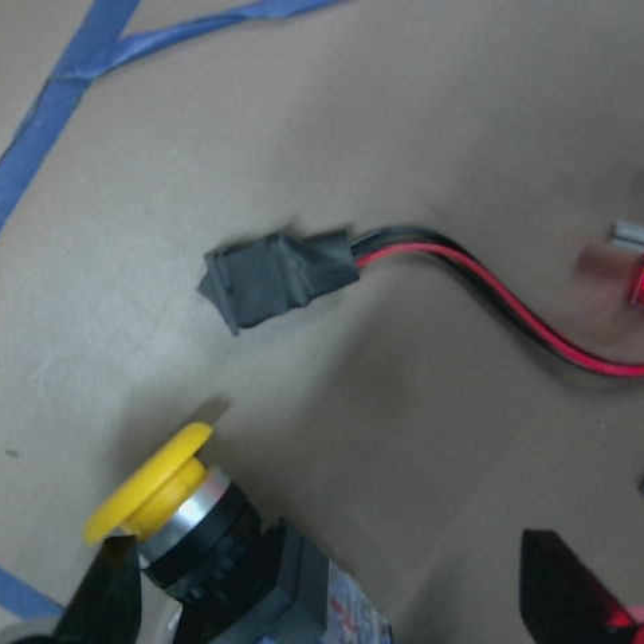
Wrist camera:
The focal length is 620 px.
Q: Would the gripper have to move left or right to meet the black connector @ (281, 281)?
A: Left
